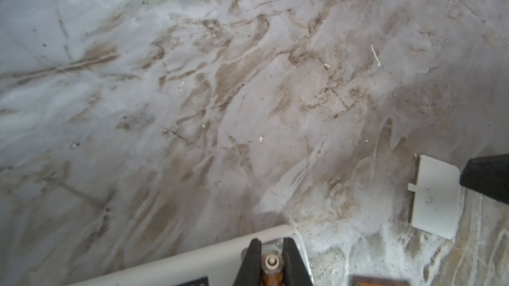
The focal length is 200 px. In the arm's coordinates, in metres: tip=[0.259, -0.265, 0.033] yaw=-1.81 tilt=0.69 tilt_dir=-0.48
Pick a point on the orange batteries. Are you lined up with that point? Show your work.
Orange batteries: pixel (271, 262)
Spot straight below the gripper: (269, 252)
Error right in the picture ≈ -0.002 m
Error up in the picture ≈ 0.001 m
Picture right, in the arm's axes = (cos(yaw), sin(yaw)) = (cos(-1.81), sin(-1.81)) = (-0.237, -0.972)
Picture up, in the arm's axes = (-sin(yaw), cos(yaw)) = (0.972, -0.237)
Move = error right × picture right + error up × picture up = -0.002 × (-0.237, -0.972) + 0.001 × (0.972, -0.237) = (0.001, 0.002) m
Goal = tip + move = (0.259, -0.265) + (0.001, 0.002) = (0.260, -0.263) m
Distance to move = √(0.001² + 0.002²) = 0.002 m
Lined up (within 0.02 m)? 0.002 < 0.02, so yes
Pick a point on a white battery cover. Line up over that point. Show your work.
White battery cover: pixel (436, 197)
Spot straight below the gripper: (269, 252)
Error right in the picture ≈ 0.122 m
Error up in the picture ≈ 0.020 m
Picture right, in the arm's axes = (cos(yaw), sin(yaw)) = (cos(-1.81), sin(-1.81)) = (-0.237, -0.972)
Picture up, in the arm's axes = (-sin(yaw), cos(yaw)) = (0.972, -0.237)
Move = error right × picture right + error up × picture up = 0.122 × (-0.237, -0.972) + 0.020 × (0.972, -0.237) = (-0.009, -0.123) m
Goal = tip + move = (0.259, -0.265) + (-0.009, -0.123) = (0.250, -0.388) m
Distance to move = √((-0.009)² + (-0.123)²) = 0.123 m
Lined up already (within 0.02 m)? 0.123 ≥ 0.02, so no
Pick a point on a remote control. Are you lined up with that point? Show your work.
Remote control: pixel (139, 279)
Spot straight below the gripper: (269, 252)
Error right in the picture ≈ -0.059 m
Error up in the picture ≈ -0.010 m
Picture right, in the arm's axes = (cos(yaw), sin(yaw)) = (cos(-1.81), sin(-1.81)) = (-0.237, -0.972)
Picture up, in the arm's axes = (-sin(yaw), cos(yaw)) = (0.972, -0.237)
Move = error right × picture right + error up × picture up = -0.059 × (-0.237, -0.972) + (-0.010) × (0.972, -0.237) = (0.004, 0.060) m
Goal = tip + move = (0.259, -0.265) + (0.004, 0.060) = (0.263, -0.205) m
Distance to move = √(0.004² + 0.060²) = 0.060 m
Lined up (within 0.02 m)? 0.060 ≥ 0.02, so no
